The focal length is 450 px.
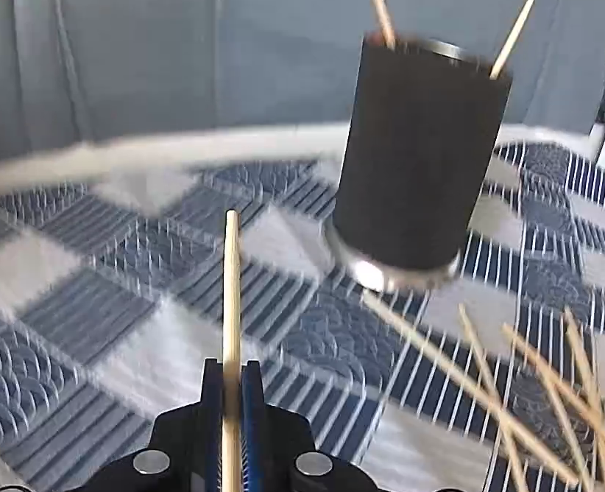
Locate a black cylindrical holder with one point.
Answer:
(417, 159)

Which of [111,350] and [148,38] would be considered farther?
[148,38]

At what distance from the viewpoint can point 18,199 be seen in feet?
1.16

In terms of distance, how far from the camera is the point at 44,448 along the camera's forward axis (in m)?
0.18

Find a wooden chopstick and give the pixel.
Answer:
[230,292]

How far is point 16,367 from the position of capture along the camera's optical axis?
21.6 centimetres

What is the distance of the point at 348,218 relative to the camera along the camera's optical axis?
33.3cm

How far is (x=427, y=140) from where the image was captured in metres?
0.27

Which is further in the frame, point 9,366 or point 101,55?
point 101,55

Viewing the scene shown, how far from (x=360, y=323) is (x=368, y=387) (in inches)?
2.02

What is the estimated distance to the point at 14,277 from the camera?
0.900 ft

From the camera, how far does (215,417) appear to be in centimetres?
9.2

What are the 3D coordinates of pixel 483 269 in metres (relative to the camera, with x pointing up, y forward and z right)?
(-0.019, 0.361, 0.154)

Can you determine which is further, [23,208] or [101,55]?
[101,55]

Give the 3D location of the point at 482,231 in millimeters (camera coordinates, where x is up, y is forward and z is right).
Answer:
(15, 411, 173)

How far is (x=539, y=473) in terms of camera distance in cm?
21.0

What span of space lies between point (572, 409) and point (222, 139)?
1.416 ft

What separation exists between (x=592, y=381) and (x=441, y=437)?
140 millimetres

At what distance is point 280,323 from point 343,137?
0.33 m
